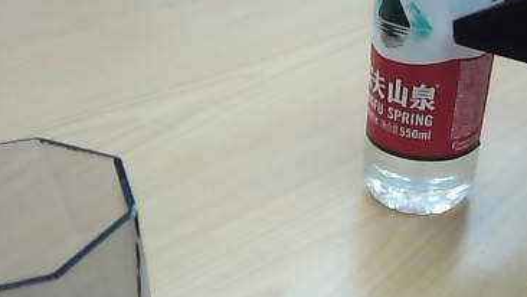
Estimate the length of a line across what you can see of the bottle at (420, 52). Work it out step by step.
Physical span ~ 5.7 cm
Edges: (371, 50), (489, 56)
Span in pixels = sqrt((489 - 371)**2 + (56 - 50)**2) = 118 px
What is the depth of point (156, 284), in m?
0.314
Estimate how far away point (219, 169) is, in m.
0.400
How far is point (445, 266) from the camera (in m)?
0.327
